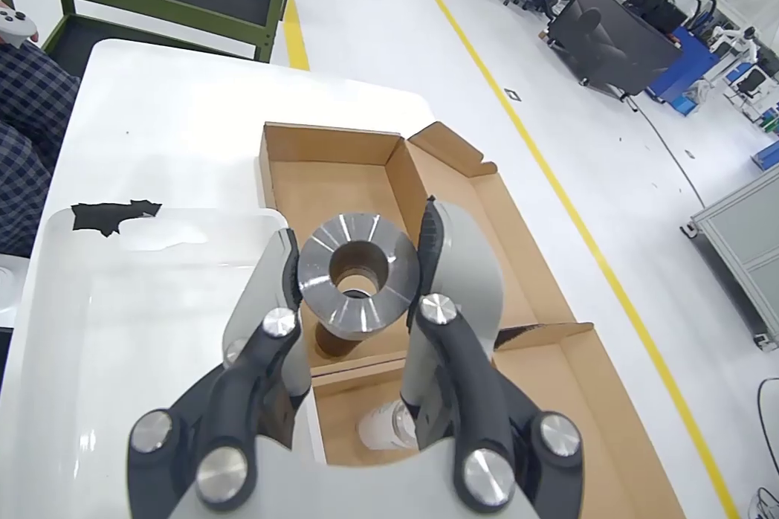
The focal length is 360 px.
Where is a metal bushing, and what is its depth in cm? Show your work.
Pixel: (345, 317)
Edges: (308, 305), (409, 240)
Span in the image = √((409 − 308)² + (305 − 240)²) = 120 px
True span ≈ 3.8 cm
Depth = focal length × true span ÷ span in the image = 360 × 3.8 ÷ 120 = 11.4 cm
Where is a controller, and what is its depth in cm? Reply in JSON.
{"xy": [8, 23], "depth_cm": 48.9}
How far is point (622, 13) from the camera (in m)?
2.736
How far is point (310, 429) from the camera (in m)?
0.270
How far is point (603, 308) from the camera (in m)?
1.540
